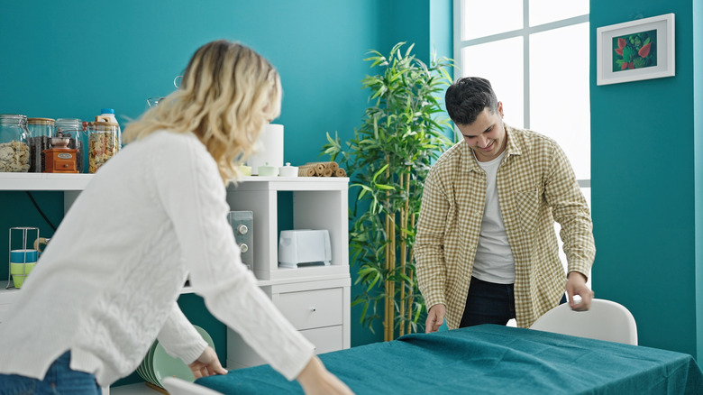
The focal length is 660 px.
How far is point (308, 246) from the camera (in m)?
3.354
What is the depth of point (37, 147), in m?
2.719
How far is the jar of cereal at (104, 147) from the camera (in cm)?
281.1
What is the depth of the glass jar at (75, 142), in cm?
279.7
